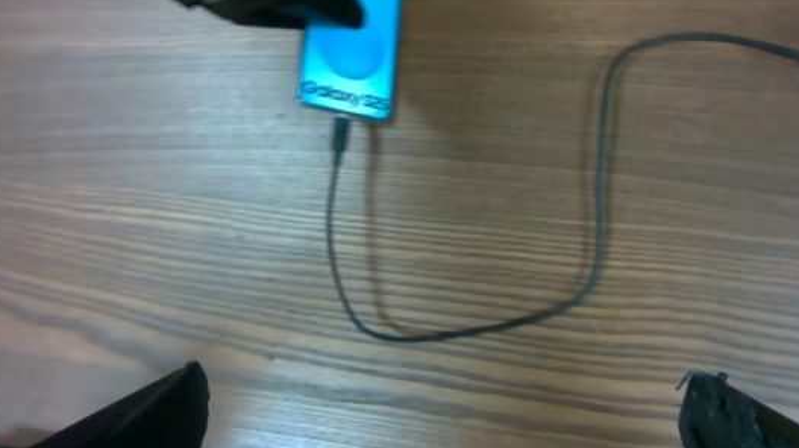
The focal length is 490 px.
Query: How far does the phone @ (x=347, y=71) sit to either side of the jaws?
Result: 7.2 centimeters left
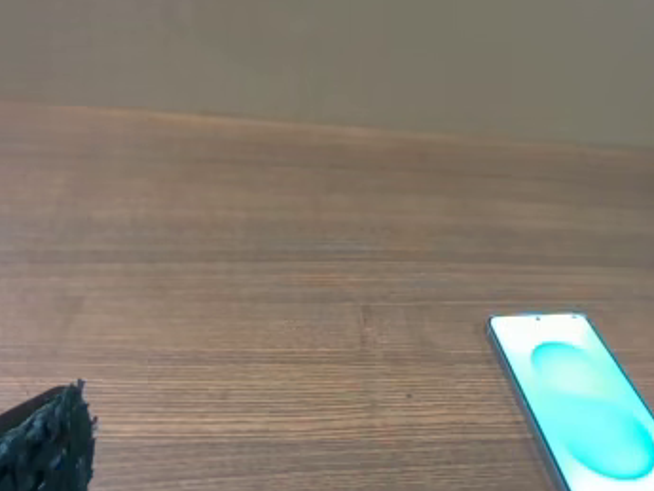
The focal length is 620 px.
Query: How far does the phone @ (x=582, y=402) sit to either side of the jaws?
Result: 10.4 centimeters right
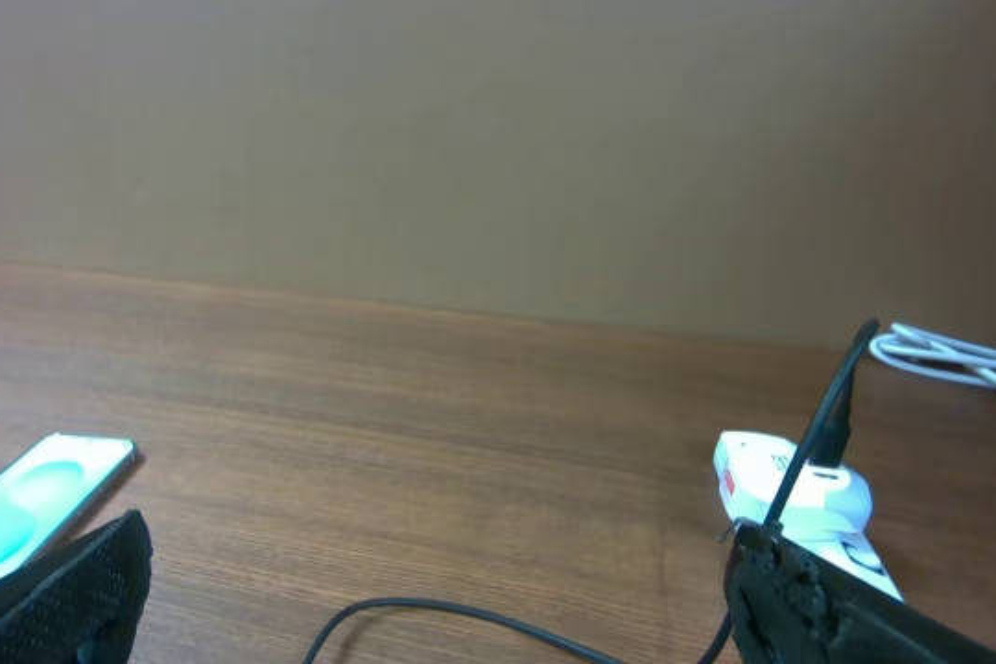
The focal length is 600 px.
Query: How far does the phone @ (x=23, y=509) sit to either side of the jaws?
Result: 24.3 centimeters left
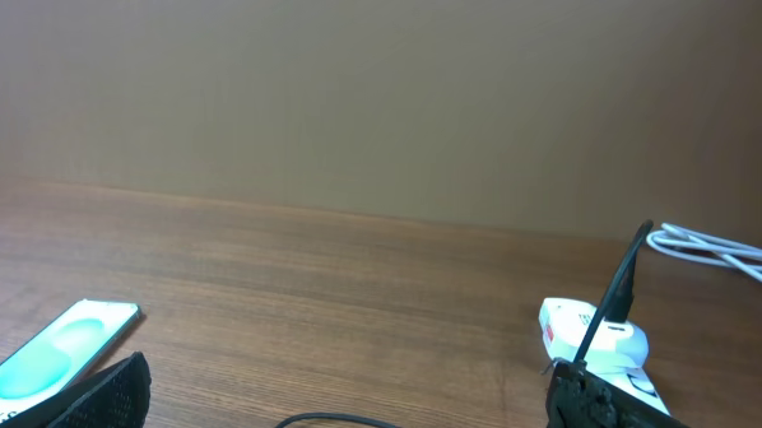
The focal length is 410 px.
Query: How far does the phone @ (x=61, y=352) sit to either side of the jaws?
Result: 24.3 centimeters left
